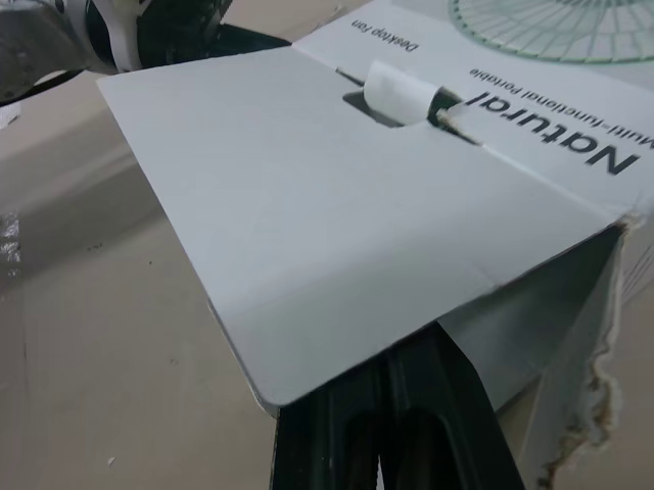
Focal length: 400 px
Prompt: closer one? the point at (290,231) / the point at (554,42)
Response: the point at (290,231)

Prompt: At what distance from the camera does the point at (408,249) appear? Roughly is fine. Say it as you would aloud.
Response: eight centimetres

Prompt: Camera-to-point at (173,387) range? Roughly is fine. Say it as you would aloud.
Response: nineteen centimetres

